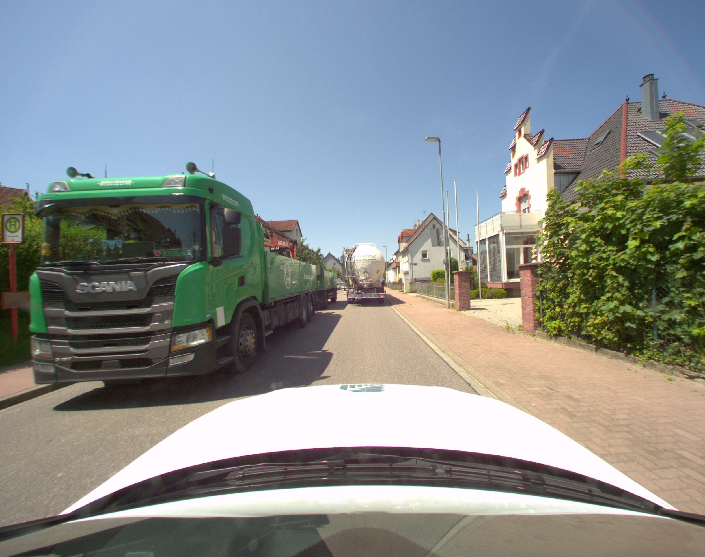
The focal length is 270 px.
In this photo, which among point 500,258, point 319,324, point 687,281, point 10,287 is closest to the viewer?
point 687,281

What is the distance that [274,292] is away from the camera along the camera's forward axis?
21.2ft

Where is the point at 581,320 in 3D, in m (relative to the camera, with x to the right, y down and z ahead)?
(4.40, 0.79, 5.18)

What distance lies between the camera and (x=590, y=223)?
189 inches

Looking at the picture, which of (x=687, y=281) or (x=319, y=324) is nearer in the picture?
(x=687, y=281)

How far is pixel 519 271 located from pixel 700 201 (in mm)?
3379

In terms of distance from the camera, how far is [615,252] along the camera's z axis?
14.3ft

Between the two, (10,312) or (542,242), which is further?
(10,312)

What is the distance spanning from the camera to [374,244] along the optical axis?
17.0 meters

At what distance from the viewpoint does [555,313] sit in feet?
19.3

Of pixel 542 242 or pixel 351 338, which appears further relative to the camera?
pixel 351 338

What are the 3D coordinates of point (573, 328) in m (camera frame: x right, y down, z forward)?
(4.67, 1.05, 5.71)

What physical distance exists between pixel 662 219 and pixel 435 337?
4.56 metres

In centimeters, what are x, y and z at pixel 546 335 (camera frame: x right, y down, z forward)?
(435, 126, 606)

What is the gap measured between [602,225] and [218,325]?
21.4 ft

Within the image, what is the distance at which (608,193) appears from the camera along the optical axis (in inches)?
195

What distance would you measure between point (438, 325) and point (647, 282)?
515cm

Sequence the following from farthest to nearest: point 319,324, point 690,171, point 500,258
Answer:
point 500,258, point 319,324, point 690,171

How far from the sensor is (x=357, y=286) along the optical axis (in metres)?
16.9

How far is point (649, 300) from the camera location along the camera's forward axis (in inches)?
162

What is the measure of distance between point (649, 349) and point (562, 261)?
8.36ft

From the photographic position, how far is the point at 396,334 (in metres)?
7.78

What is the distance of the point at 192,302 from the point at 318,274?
8.97 meters
